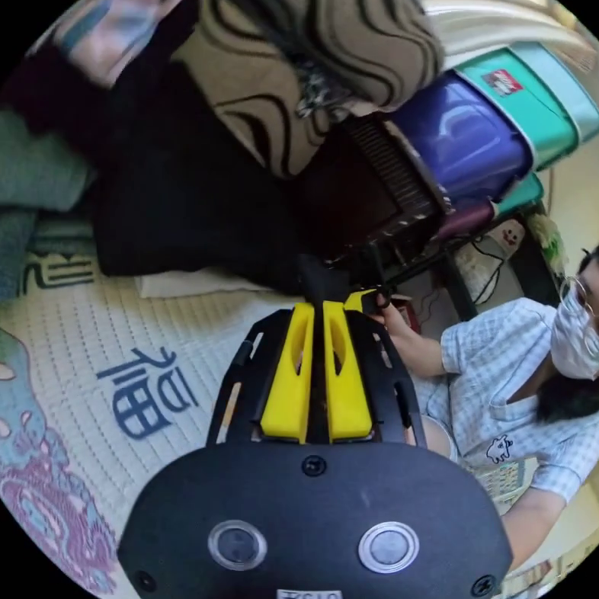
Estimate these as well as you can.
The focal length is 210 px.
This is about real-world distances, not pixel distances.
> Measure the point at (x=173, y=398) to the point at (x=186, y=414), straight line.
About 1.5 cm.
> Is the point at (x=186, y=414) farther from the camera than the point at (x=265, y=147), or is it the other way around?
It's the point at (x=265, y=147).
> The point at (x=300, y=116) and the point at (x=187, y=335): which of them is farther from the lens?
The point at (x=300, y=116) is farther.
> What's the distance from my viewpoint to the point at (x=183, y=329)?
Roughly 17.4 cm.
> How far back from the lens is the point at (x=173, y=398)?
Somewhere near 13.7 cm.
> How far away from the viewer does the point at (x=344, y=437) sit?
Looks like 6.0 cm.
